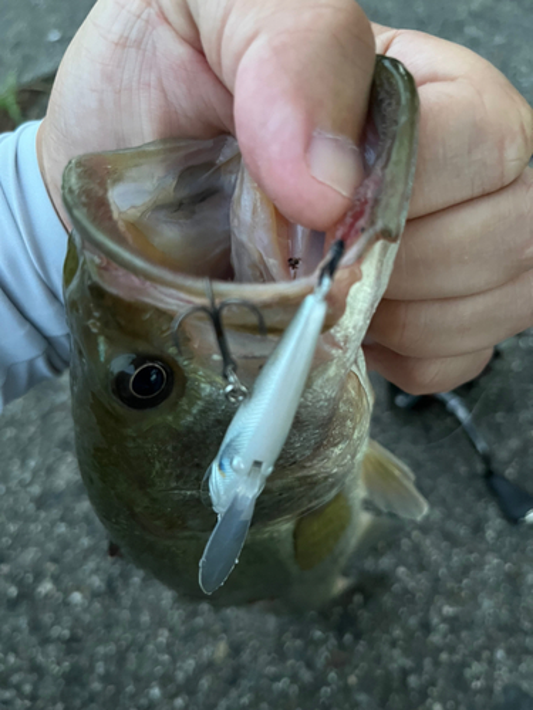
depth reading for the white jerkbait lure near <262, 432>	17.7 centimeters
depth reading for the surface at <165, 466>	22.4 centimeters
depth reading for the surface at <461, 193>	25.6 centimeters
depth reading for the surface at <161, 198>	22.5 centimeters
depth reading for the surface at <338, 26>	20.6 centimeters
